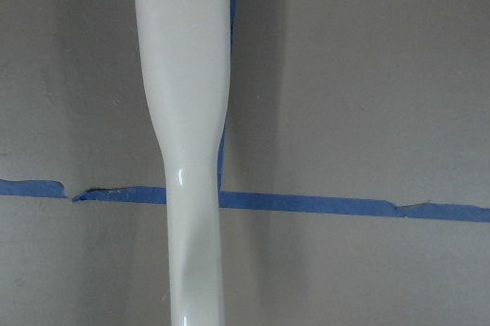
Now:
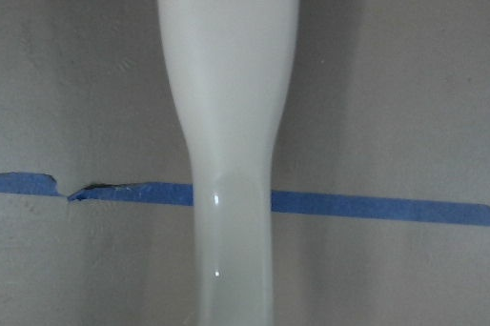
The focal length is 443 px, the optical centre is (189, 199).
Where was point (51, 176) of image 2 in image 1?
[59, 183]
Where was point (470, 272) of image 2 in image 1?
[379, 253]
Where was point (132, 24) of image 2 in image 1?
[121, 71]
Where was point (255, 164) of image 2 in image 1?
[205, 162]
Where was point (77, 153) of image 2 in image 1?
[80, 165]
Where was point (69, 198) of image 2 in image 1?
[73, 199]
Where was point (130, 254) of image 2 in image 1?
[119, 244]
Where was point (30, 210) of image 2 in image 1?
[43, 209]
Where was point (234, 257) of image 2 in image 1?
[193, 225]
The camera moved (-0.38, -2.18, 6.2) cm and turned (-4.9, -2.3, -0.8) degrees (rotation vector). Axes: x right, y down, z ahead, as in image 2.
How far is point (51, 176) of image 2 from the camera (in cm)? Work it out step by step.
Same point in image 1: (59, 183)
Lens distortion: small
Without the rotation = (59, 183) rotated by (4.9, 2.3, 0.8) degrees = (78, 144)
Shift in y = 144 − 176 = -32 px
Pixels from centre = 144 − 199 = -55 px
Depth = (focal length × move down − pixels from centre × move ahead) ÷ shift = (443 × (-2.18) − (-55) × 6.2) ÷ (-32) = (-965.74 − (-341)) ÷ (-32) = -624.74 ÷ (-32) = 19.5 cm
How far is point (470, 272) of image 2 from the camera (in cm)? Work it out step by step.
Same point in image 1: (379, 253)
Lens distortion: small
Without the rotation = (379, 253) rotated by (4.9, 2.3, 0.8) degrees = (398, 218)
Shift in x = 398 − 470 = -72 px
Pixels from centre = 398 − 189 = 209 px
Depth = (focal length × move right − pixels from centre × move ahead) ÷ shift = (443 × (-0.38) − 209 × 6.2) ÷ (-72) = (-168.34 − 1295.8) ÷ (-72) = -1464.14 ÷ (-72) = 20.3 cm
